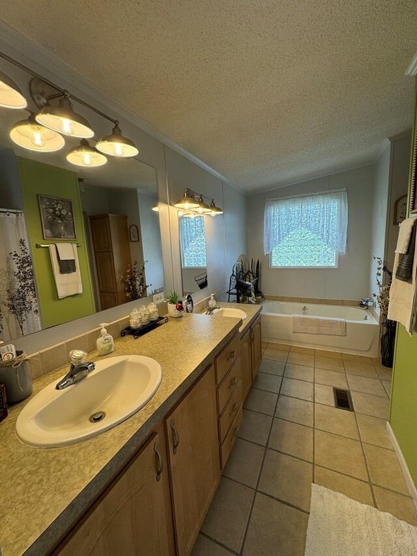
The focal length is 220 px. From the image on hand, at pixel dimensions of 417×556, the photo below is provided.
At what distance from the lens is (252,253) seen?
409cm

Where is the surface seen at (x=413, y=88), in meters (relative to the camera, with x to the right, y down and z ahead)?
(1.41, -1.30, 1.52)

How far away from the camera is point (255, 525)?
120 cm

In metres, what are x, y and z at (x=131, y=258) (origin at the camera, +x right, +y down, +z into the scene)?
(-0.53, -0.13, 1.51)

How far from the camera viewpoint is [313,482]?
1.39 metres

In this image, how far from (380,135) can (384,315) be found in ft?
6.21

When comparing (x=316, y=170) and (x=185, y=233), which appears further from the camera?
(x=316, y=170)

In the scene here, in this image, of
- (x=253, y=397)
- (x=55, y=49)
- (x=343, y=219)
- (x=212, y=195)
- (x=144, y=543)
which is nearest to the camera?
(x=144, y=543)

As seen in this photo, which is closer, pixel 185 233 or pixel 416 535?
pixel 416 535

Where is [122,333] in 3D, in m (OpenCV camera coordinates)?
(-0.55, 0.35, 1.41)

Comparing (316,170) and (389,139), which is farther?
(316,170)

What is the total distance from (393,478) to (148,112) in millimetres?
2827

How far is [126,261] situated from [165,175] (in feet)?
2.83

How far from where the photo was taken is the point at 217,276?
284cm

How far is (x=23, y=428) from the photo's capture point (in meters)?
0.68

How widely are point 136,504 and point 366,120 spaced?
2852mm

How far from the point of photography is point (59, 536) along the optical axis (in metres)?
0.47

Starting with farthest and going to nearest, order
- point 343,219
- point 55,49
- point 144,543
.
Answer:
point 343,219 > point 55,49 > point 144,543

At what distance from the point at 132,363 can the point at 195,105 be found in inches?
63.2

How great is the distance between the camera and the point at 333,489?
1.34 m

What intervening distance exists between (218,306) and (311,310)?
203cm

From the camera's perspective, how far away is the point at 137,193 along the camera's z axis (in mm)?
1586

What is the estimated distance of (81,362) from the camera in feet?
3.28
